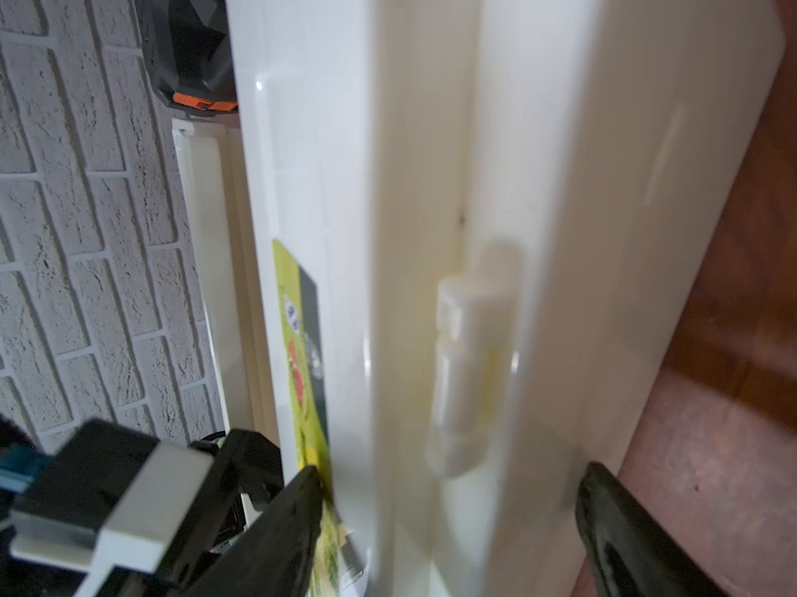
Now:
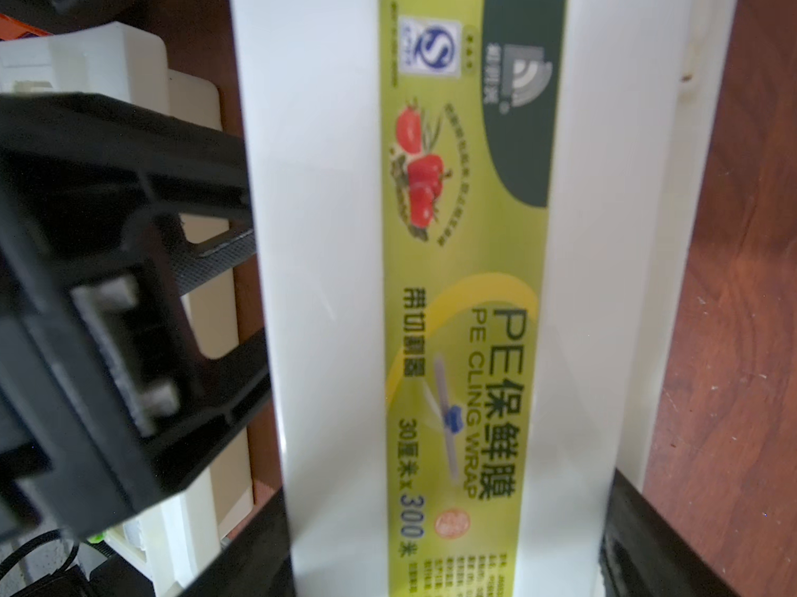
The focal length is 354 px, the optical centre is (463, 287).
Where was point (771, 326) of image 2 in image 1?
[761, 533]
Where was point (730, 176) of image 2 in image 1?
[716, 324]
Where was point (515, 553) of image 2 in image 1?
out of view
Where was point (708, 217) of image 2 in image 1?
[685, 366]
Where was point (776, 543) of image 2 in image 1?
out of view
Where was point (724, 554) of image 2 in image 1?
out of view
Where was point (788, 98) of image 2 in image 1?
out of view
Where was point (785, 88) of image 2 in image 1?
out of view
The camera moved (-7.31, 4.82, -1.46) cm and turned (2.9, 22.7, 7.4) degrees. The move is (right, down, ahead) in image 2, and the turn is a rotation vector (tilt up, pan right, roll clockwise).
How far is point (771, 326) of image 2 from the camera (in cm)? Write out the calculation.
In image 1: (761, 533)
Lens distortion: small, but non-square pixels can throw off triangulation
Depth: about 13.9 cm
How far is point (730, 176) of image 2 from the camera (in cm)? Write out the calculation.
In image 1: (716, 324)
Lens distortion: small
With the camera's turn undone = (716, 324) rotated by (-2.9, -22.7, -7.4) degrees = (548, 315)
Shift in x = 548 - 730 = -182 px
Pixels from centre = 548 - 463 = 85 px
Depth = (focal length * move right - pixels from centre * move ahead) / shift = (354 * (-7.31) - 85 * (-1.46)) / (-182) = (-2587.74 - (-124.1)) / (-182) = -2463.64 / (-182) = 13.5 cm
